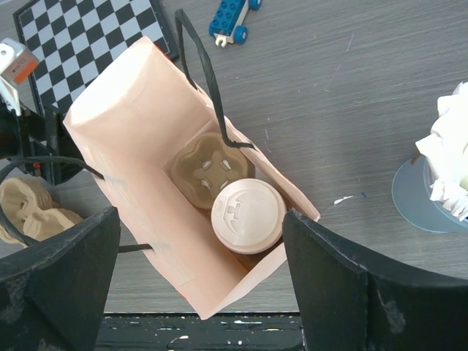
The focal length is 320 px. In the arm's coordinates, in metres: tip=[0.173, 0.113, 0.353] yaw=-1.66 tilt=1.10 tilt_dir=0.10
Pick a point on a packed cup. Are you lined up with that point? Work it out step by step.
Packed cup: at (246, 215)
Going straight down, the gripper lands at: (271, 230)
Offset right in the image ≈ -0.028 m
Offset up in the image ≈ 0.017 m
Image right, in the arm's axes = (cos(yaw), sin(yaw)) = (cos(-1.66), sin(-1.66)) = (-0.089, -0.996)
Image up, in the arm's axes = (-sin(yaw), cos(yaw)) = (0.996, -0.089)
Move = offset right × image right + offset up × image up = -0.028 × (-0.089, -0.996) + 0.017 × (0.996, -0.089) = (0.019, 0.026) m
New position = tip + move = (0.173, 0.113) + (0.019, 0.026) = (0.192, 0.139) m
Distance to move = √(0.019² + 0.026²) = 0.032 m
Lined up (within 0.02 m)? 0.032 ≥ 0.02, so no
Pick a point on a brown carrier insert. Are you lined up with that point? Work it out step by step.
Brown carrier insert: at (202, 170)
Going straight down, the gripper lands at: (271, 230)
Offset right in the image ≈ -0.125 m
Offset up in the image ≈ 0.100 m
Image right, in the arm's axes = (cos(yaw), sin(yaw)) = (cos(-1.66), sin(-1.66)) = (-0.089, -0.996)
Image up, in the arm's axes = (-sin(yaw), cos(yaw)) = (0.996, -0.089)
Move = offset right × image right + offset up × image up = -0.125 × (-0.089, -0.996) + 0.100 × (0.996, -0.089) = (0.111, 0.116) m
New position = tip + move = (0.173, 0.113) + (0.111, 0.116) = (0.284, 0.229) m
Distance to move = √(0.111² + 0.116²) = 0.161 m
Lined up (within 0.02 m)? 0.161 ≥ 0.02, so no
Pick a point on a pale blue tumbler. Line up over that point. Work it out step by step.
Pale blue tumbler: at (416, 198)
Going straight down, the gripper lands at: (271, 230)
Offset right in the image ≈ 0.169 m
Offset up in the image ≈ 0.040 m
Image right, in the arm's axes = (cos(yaw), sin(yaw)) = (cos(-1.66), sin(-1.66)) = (-0.089, -0.996)
Image up, in the arm's axes = (-sin(yaw), cos(yaw)) = (0.996, -0.089)
Move = offset right × image right + offset up × image up = 0.169 × (-0.089, -0.996) + 0.040 × (0.996, -0.089) = (0.025, -0.172) m
New position = tip + move = (0.173, 0.113) + (0.025, -0.172) = (0.198, -0.059) m
Distance to move = √(0.025² + (-0.172)²) = 0.174 m
Lined up to begin with (within 0.02 m)? 0.174 ≥ 0.02, so no
